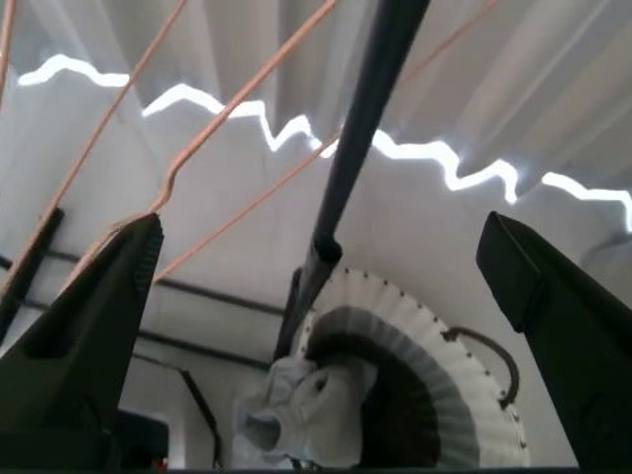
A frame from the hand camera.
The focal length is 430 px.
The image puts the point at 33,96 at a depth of 48.7 inches.
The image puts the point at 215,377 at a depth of 41.1 inches.
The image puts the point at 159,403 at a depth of 31.9 inches.
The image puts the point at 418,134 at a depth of 49.0 inches.
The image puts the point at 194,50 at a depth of 43.5 inches.
